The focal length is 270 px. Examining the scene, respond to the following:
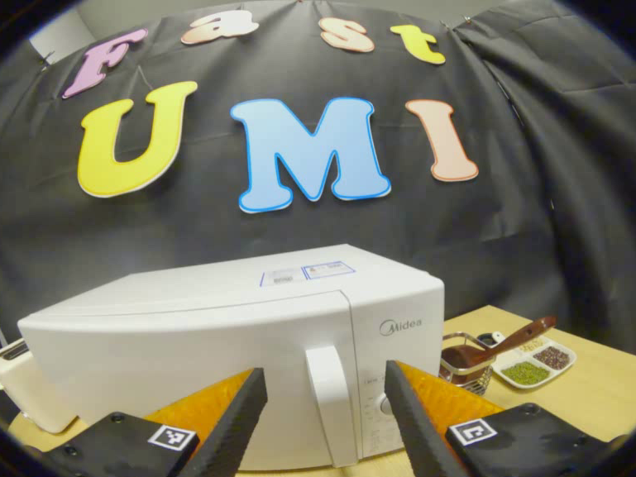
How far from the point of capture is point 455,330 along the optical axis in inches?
20.79

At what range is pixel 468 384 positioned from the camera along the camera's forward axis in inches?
10.43

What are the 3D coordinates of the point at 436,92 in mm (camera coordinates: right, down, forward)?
(388, -559, 690)

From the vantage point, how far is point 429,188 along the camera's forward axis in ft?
2.094

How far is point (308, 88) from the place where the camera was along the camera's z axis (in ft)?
1.914

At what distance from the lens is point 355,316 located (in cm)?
16.8

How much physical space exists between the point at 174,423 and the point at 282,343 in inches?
3.85

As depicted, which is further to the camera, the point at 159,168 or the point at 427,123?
the point at 427,123

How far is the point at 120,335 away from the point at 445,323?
2.167 feet

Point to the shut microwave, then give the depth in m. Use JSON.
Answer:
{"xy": [187, 344], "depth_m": 0.150}

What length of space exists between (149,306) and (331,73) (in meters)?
0.738

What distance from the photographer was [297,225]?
1.902ft

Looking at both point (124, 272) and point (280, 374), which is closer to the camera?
point (280, 374)

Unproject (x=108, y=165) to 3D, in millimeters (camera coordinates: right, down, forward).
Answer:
(-497, -205, 462)

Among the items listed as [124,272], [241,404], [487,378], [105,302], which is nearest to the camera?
[241,404]

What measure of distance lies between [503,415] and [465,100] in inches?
39.96

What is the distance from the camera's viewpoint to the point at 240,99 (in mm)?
541

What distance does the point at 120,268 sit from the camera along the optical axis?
0.476 meters
